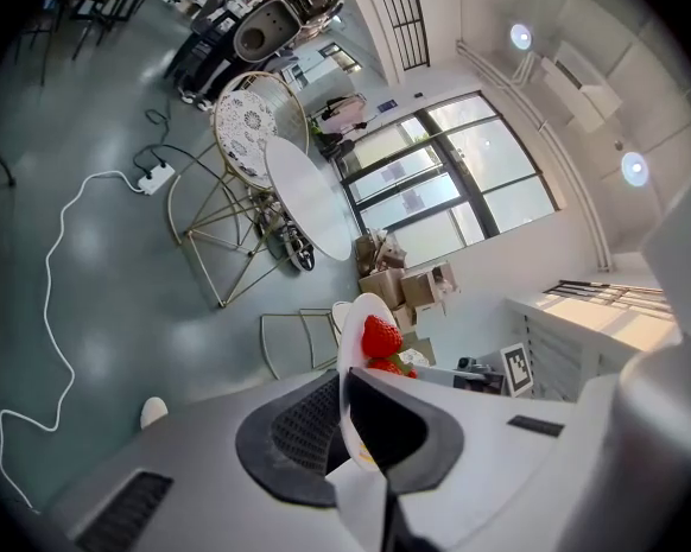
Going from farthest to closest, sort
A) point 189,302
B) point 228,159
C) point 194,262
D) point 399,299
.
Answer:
point 399,299 > point 194,262 > point 189,302 > point 228,159

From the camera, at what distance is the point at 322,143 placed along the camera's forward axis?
11.994 feet

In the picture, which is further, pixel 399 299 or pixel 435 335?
pixel 435 335

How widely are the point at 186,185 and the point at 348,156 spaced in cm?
440.3

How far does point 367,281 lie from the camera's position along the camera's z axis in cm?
277.1

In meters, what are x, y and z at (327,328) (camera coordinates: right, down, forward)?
(-0.167, 0.478, 1.588)

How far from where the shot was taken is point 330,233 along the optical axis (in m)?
0.618

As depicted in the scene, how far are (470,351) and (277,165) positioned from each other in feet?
13.551

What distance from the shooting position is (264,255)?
1178 millimetres

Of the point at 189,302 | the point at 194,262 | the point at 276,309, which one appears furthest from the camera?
the point at 276,309

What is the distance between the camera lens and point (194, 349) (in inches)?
22.89

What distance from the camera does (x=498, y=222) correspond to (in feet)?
9.854

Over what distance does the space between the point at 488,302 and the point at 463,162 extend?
305.9cm

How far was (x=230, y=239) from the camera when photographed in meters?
0.965

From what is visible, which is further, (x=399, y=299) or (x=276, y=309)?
(x=399, y=299)

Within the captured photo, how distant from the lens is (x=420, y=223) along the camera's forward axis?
3.641 m

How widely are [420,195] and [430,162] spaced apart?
0.879 meters

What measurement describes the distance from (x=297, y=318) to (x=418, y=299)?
197.3cm

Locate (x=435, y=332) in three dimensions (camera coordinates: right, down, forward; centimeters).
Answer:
(180.0, 113.2, 328.6)

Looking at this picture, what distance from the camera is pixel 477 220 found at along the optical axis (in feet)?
10.451

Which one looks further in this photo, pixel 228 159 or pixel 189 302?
pixel 189 302

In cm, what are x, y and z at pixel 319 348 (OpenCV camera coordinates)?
(-20.7, 59.1, 138.5)

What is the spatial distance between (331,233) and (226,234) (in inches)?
29.07
